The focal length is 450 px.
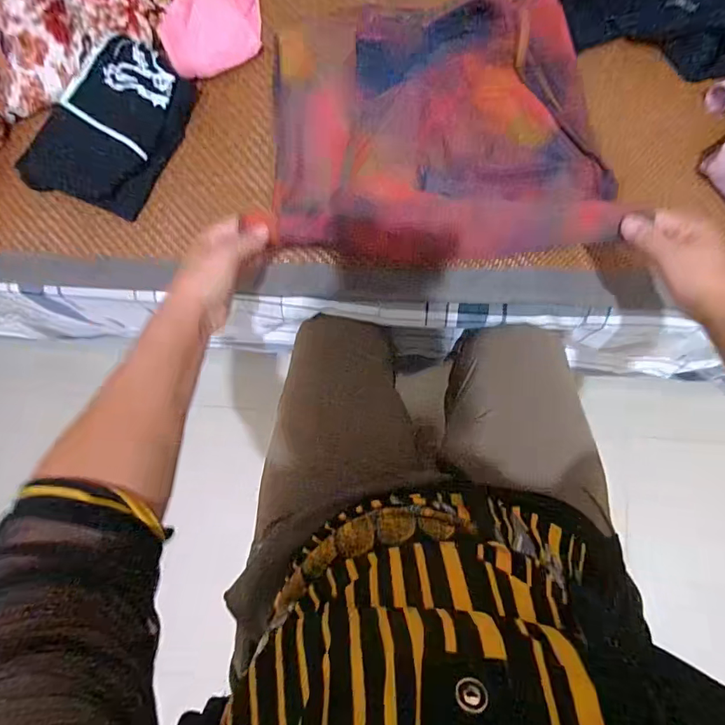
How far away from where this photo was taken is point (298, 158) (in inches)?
22.76

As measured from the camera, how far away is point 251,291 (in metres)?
0.594

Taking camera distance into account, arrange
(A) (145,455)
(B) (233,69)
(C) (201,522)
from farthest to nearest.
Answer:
(C) (201,522)
(B) (233,69)
(A) (145,455)

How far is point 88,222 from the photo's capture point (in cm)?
61.4

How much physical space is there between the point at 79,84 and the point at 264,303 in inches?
14.23

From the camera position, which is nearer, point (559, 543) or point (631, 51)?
point (559, 543)

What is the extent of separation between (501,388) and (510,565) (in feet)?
0.824

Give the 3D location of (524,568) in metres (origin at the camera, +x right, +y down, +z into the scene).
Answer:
(0.119, 0.150, 0.326)

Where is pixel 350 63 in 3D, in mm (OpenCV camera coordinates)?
(-15, -379, 571)

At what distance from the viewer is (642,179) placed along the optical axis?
0.521m

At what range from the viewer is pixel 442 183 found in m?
0.542

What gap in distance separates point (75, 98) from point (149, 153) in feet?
0.367

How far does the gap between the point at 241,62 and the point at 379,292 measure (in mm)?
357

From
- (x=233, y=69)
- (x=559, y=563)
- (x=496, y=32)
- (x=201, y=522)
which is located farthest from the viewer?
(x=201, y=522)

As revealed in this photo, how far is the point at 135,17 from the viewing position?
596 mm

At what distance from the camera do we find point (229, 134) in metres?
0.599

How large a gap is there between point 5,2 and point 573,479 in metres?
0.881

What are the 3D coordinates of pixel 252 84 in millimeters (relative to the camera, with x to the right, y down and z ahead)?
(-144, -366, 596)

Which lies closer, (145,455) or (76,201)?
(145,455)

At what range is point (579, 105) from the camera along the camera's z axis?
1.754 feet

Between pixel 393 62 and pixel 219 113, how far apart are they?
237mm

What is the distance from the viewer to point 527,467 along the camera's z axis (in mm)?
490

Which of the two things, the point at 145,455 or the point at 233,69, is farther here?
the point at 233,69
